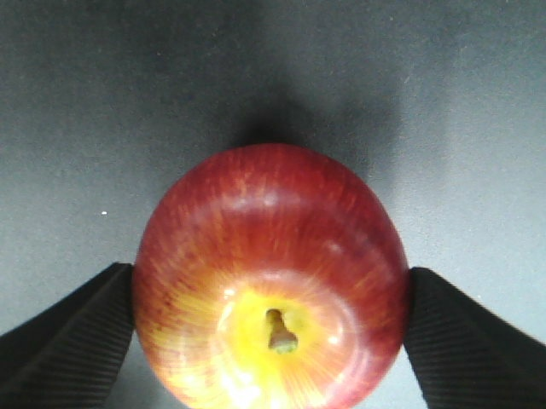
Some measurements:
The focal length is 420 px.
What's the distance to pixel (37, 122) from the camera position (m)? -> Approximately 0.153 m.
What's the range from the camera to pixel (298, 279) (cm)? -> Approximately 10.0 cm.
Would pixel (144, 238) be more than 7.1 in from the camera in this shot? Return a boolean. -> False
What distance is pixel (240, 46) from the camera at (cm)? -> Approximately 14.7 cm.
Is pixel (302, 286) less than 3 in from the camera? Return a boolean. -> False
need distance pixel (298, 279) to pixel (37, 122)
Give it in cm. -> Approximately 11.5 cm.
